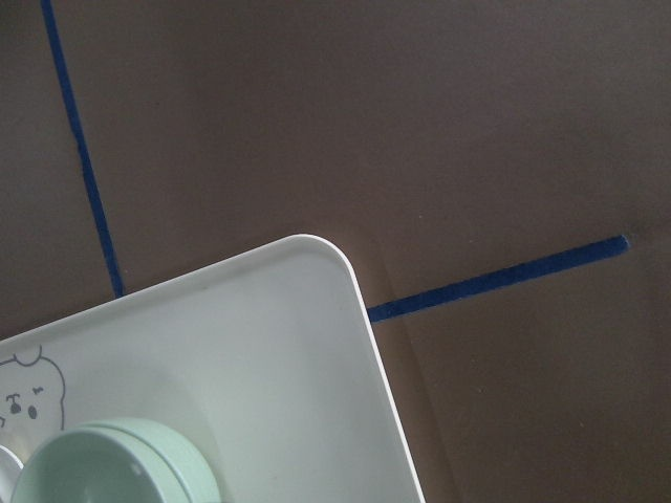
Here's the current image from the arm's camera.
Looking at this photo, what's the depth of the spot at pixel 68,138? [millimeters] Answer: 375 mm
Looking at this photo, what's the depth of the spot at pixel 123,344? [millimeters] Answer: 356 mm
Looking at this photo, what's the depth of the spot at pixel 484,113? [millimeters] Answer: 281 mm
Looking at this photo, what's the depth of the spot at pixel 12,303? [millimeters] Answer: 392 mm
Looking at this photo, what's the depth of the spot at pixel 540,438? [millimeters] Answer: 272 mm
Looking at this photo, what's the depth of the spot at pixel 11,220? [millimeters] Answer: 393 mm
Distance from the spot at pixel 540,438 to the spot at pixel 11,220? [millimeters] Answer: 419 mm
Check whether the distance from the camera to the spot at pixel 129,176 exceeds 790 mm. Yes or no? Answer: no
